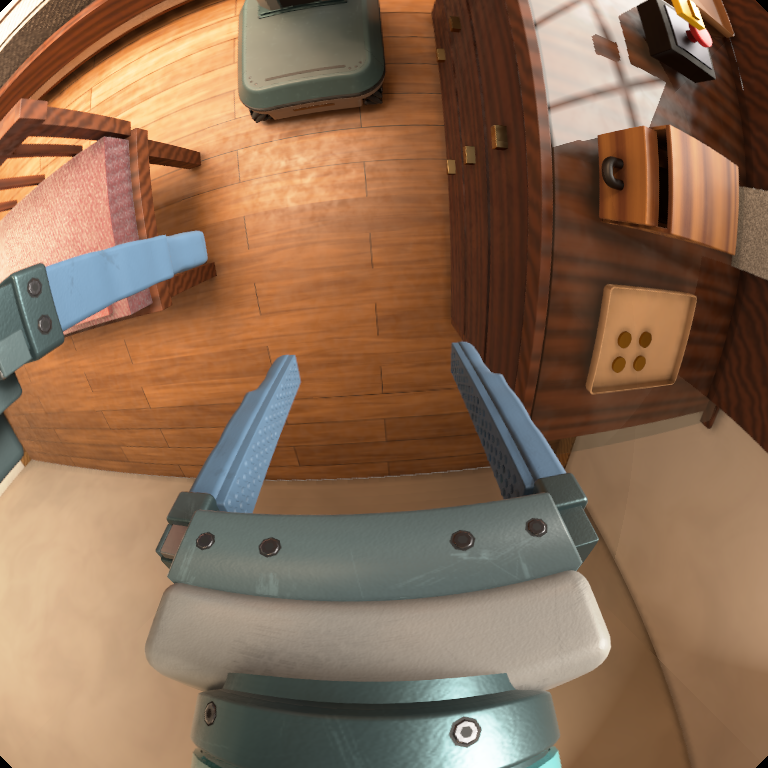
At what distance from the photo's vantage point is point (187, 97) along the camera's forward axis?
757 mm

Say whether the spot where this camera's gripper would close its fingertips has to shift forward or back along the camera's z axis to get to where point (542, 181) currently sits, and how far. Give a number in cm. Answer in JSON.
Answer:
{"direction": "forward", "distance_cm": 18.2}

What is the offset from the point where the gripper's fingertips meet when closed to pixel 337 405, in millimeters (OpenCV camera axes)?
(-210, 111, 1311)

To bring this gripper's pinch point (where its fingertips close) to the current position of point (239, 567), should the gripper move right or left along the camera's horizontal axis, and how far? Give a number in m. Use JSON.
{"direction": "left", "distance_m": 0.022}

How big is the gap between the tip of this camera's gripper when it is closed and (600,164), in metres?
0.454

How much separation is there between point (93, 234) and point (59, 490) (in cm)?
233.7

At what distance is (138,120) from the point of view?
0.761 meters

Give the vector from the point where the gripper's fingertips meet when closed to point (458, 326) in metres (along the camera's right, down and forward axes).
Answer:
(0.269, -0.192, 0.940)

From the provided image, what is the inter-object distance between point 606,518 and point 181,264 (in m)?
1.677

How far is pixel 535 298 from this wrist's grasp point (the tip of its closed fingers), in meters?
0.381

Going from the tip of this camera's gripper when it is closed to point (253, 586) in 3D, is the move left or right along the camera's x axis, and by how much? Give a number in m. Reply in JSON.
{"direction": "left", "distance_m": 0.018}

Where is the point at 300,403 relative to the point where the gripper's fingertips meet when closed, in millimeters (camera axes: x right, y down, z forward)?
(-385, 102, 1301)

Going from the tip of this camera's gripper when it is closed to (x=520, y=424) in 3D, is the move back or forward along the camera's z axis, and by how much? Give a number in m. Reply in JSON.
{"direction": "back", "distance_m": 0.069}

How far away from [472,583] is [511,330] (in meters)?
0.648

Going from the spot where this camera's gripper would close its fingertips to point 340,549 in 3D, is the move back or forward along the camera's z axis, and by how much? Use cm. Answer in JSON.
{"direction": "back", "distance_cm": 11.4}

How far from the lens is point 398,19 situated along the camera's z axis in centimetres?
65.3

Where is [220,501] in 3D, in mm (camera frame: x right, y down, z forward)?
(-46, 33, 78)

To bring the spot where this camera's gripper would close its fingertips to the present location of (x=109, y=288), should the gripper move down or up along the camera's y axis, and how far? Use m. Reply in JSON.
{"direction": "up", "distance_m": 0.018}

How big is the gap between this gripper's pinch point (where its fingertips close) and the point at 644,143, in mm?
417

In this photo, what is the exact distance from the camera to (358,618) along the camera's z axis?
4.1 centimetres
